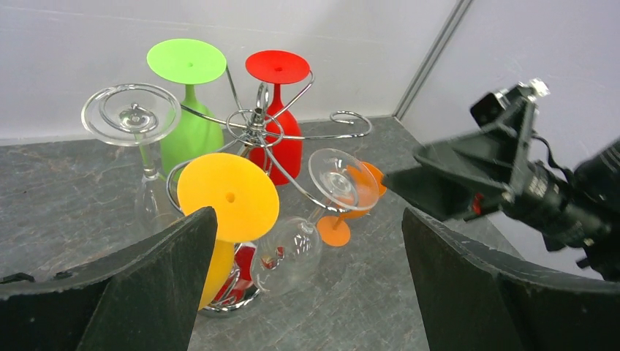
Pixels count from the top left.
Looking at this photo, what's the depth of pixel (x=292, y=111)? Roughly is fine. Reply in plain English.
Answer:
Pixel (x=292, y=111) sits about 88 cm away.
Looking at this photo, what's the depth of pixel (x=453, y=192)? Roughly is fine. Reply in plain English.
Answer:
Pixel (x=453, y=192) sits about 31 cm away.
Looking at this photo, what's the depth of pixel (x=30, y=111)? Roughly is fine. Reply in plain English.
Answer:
Pixel (x=30, y=111) sits about 58 cm away.
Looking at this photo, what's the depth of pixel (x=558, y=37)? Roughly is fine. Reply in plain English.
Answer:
Pixel (x=558, y=37) sits about 69 cm away.
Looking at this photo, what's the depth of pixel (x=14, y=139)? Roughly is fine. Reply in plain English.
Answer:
Pixel (x=14, y=139) sits about 59 cm away.
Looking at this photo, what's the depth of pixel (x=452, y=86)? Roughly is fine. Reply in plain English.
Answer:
Pixel (x=452, y=86) sits about 93 cm away.
